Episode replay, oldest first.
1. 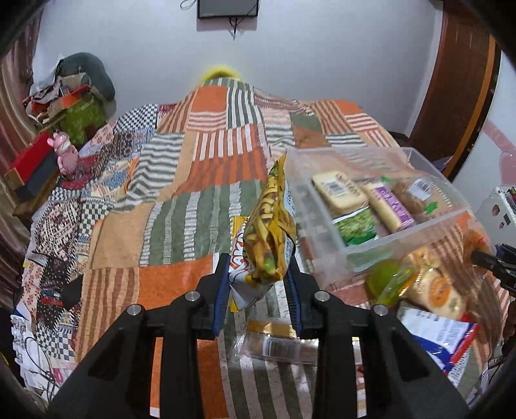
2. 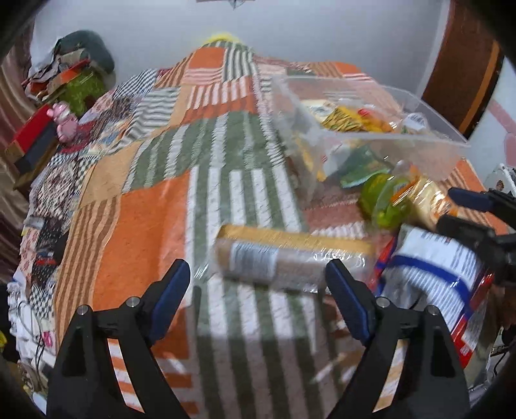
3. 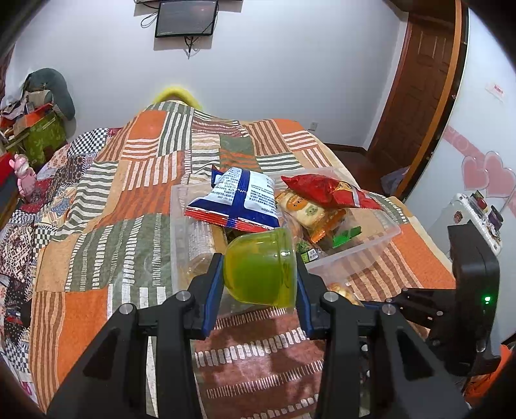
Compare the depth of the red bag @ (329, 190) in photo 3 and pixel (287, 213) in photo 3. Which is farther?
pixel (287, 213) in photo 3
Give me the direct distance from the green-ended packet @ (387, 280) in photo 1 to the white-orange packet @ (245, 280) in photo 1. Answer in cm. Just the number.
14.5
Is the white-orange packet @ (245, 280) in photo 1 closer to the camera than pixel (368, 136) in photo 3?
Yes.
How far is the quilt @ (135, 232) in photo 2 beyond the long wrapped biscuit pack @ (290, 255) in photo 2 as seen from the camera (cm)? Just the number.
6.1
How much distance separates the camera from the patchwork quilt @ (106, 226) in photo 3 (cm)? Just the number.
26.5
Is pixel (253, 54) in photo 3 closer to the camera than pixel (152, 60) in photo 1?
No.
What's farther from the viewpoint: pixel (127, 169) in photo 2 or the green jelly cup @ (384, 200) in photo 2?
pixel (127, 169) in photo 2
